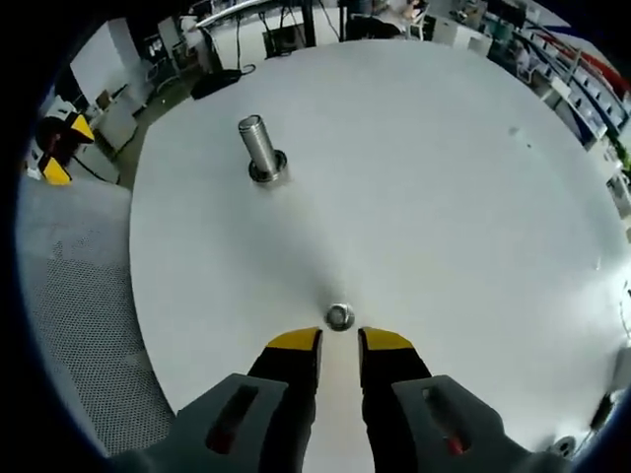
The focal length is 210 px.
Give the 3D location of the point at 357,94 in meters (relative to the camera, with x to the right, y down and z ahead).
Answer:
(0.038, -0.200, 0.241)

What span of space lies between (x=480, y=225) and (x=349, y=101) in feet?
0.715

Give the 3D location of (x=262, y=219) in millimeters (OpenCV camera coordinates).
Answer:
(-58, -15, 171)

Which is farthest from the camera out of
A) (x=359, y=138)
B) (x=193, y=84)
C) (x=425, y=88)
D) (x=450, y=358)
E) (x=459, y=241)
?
(x=193, y=84)

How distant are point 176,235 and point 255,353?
0.460 ft

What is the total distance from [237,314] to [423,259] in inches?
5.94

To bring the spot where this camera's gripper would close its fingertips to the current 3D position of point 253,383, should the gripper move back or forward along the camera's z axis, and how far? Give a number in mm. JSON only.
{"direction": "back", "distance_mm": 74}

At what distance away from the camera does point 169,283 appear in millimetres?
152

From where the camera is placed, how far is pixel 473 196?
6.74 inches

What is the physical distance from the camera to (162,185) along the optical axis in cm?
20.0

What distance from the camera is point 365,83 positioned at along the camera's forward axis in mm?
255

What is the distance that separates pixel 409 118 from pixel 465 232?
156mm

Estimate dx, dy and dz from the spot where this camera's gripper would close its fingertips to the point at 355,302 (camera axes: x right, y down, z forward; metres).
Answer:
(0.006, -0.009, 0.015)

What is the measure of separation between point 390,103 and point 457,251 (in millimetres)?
208

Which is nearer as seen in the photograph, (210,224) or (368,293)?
(368,293)

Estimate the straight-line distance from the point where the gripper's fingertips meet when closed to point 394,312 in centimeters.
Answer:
3.6

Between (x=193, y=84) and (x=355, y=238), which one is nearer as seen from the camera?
(x=355, y=238)

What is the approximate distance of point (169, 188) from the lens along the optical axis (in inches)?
7.72

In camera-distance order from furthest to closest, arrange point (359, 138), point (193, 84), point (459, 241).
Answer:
point (193, 84)
point (359, 138)
point (459, 241)

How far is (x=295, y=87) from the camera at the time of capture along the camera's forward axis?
0.845ft

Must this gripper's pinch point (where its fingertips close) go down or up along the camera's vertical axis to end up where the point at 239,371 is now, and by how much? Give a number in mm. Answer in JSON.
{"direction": "down", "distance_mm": 47}

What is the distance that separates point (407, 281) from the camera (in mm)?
146

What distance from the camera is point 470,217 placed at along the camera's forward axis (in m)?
0.163

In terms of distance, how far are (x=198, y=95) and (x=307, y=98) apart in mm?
253

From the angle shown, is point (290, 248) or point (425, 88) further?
point (425, 88)

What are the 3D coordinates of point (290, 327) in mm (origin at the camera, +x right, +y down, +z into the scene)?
(-29, 65, 137)

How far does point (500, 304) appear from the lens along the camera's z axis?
131 millimetres
